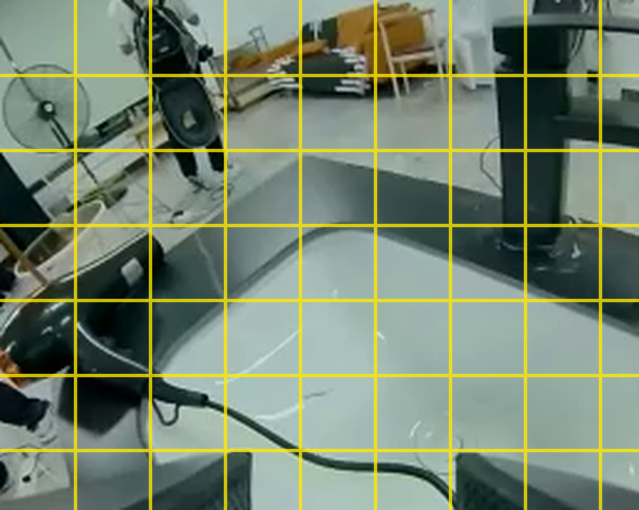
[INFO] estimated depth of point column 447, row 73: 2.94 metres
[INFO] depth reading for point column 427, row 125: 2.31 metres
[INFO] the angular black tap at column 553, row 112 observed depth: 0.21 metres
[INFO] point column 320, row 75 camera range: 3.26 metres
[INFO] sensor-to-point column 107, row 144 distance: 3.75 metres
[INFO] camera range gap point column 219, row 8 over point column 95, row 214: 1.85 metres
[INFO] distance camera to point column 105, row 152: 3.74 metres
